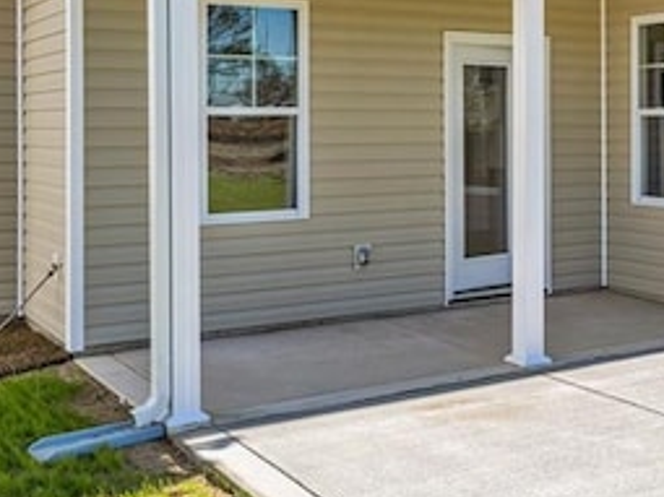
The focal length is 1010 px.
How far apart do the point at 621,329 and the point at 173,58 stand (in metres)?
4.07

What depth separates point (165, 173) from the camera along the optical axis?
5600 millimetres

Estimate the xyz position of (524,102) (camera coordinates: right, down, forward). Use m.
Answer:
(1.29, -0.97, 6.56)

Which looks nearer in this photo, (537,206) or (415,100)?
(537,206)

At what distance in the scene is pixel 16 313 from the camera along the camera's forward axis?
8.72 m

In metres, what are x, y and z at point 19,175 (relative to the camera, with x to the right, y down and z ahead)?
(-2.53, -0.62, 8.66)

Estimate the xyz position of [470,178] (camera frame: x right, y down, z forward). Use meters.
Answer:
(1.21, -0.62, 8.72)

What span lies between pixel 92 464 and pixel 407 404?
1.74 meters

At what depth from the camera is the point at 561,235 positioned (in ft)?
29.5

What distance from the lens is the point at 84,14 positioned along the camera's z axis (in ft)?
23.6

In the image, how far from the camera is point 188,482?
4.89 metres

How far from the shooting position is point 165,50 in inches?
220

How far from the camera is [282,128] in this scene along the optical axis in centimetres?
785

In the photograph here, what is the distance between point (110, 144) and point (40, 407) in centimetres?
203

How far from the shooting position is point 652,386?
6072 millimetres

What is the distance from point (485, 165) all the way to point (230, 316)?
264 cm

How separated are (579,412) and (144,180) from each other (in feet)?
11.8

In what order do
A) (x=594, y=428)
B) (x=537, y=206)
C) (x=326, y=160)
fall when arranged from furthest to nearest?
(x=326, y=160) > (x=537, y=206) > (x=594, y=428)

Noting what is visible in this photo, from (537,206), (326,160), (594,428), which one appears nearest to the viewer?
(594,428)

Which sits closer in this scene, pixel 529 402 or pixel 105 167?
pixel 529 402

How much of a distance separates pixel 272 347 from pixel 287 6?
8.46 ft

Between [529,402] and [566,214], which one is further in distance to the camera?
[566,214]

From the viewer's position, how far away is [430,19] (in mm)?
8283
